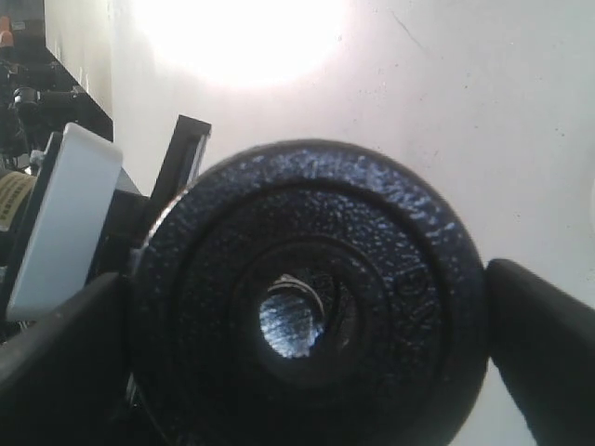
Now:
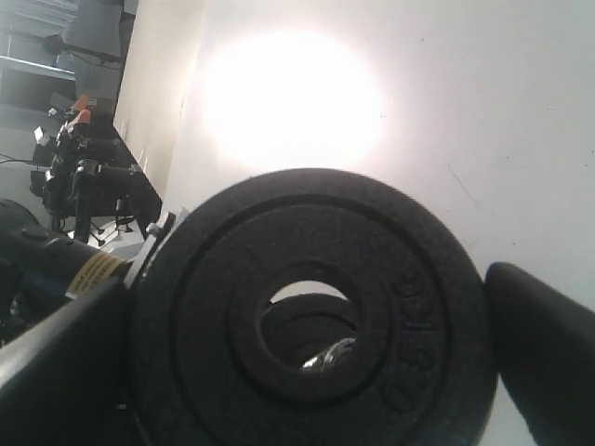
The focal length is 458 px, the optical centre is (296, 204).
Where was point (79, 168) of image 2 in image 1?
[16, 98]
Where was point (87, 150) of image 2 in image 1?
[23, 78]
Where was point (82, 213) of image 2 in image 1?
[32, 146]
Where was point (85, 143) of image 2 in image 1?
[15, 69]
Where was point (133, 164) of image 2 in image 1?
[75, 86]
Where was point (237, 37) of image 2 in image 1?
out of view
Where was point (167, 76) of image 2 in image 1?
out of view
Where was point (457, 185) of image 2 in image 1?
[405, 34]
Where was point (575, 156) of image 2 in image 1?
out of view
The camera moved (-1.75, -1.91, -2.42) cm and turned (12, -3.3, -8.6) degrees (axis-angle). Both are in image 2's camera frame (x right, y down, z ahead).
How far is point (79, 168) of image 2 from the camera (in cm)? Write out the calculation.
Same point in image 1: (16, 98)
Lens distortion: small
With the camera's turn undone = (16, 98) rotated by (-12, 3.3, 8.6) degrees = (70, 161)
Parallax in x = 70 - 79 = -9 px, too small to triangulate
Depth ≈ 175.7 cm
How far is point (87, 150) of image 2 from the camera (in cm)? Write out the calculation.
Same point in image 1: (23, 78)
Lens distortion: small
With the camera's turn undone = (23, 78) rotated by (-12, 3.3, 8.6) degrees = (81, 145)
Parallax in x = 81 - 87 = -6 px, too small to triangulate
Depth ≈ 176.6 cm
